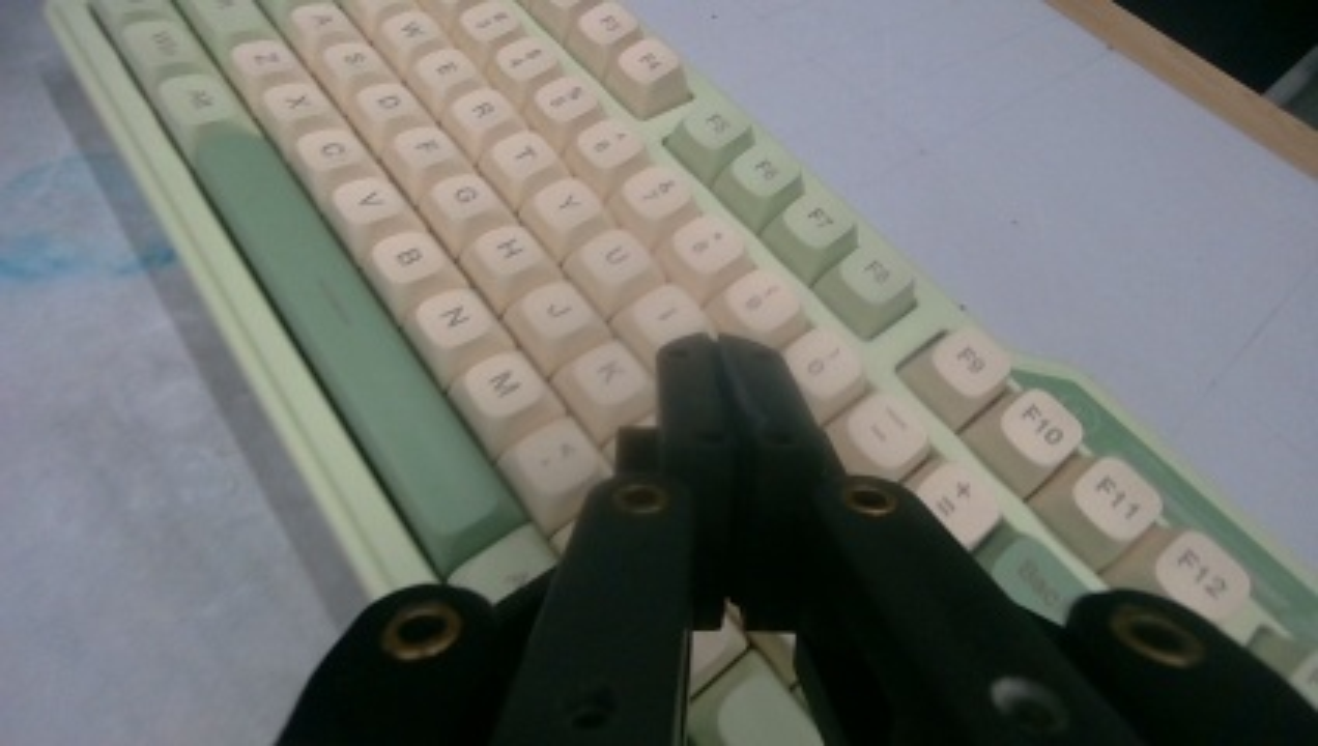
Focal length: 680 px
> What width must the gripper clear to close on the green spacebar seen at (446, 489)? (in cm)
1.7 centimetres wide.
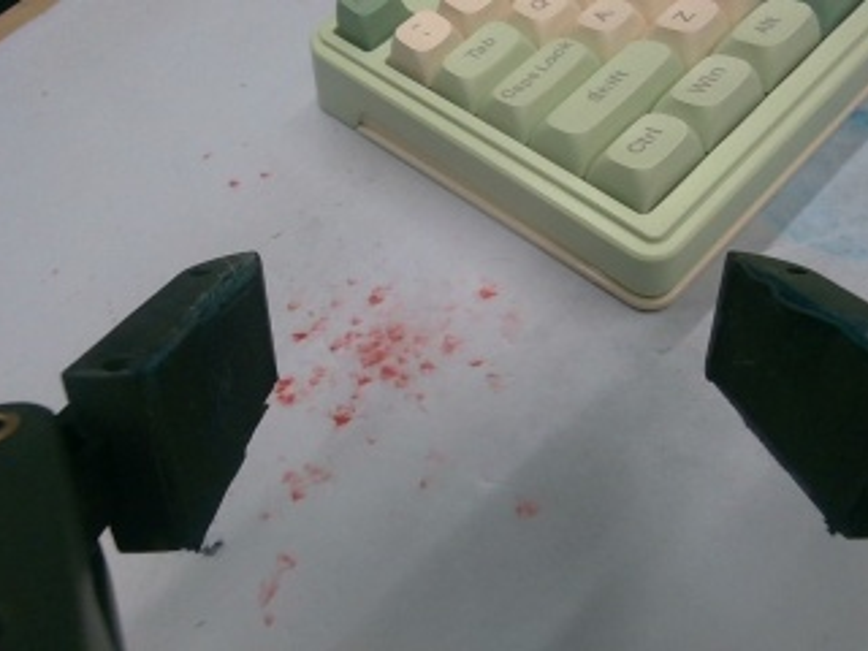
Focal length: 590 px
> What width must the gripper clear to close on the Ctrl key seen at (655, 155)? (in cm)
2.2 centimetres wide.
